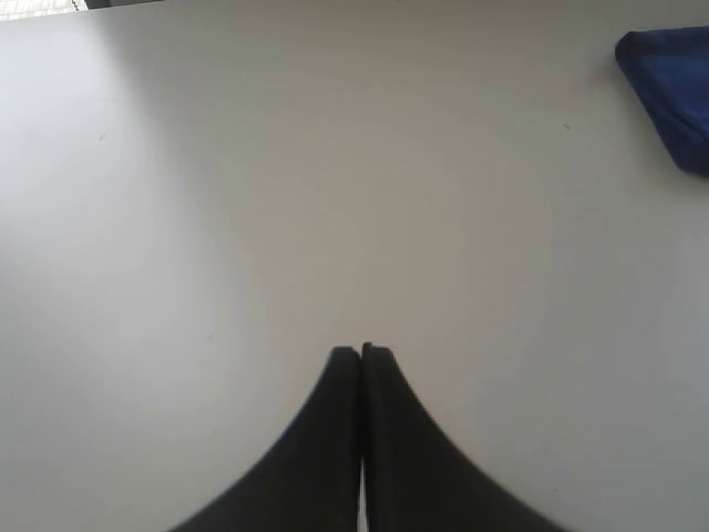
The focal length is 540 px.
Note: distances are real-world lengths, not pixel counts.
Pixel (x=669, y=300) and pixel (x=362, y=456) are 23 centimetres apart.
Pixel (x=669, y=300) appears at a camera distance of 26 centimetres.
From where the picture was taken, pixel (x=474, y=367) is about 25 centimetres away.
Of pixel (x=362, y=456) and pixel (x=532, y=115), nearest the camera position is pixel (x=362, y=456).
In the depth comparison of pixel (x=506, y=487) and pixel (x=464, y=249), the closer one is pixel (x=506, y=487).
The depth of pixel (x=137, y=351) is 27 centimetres.
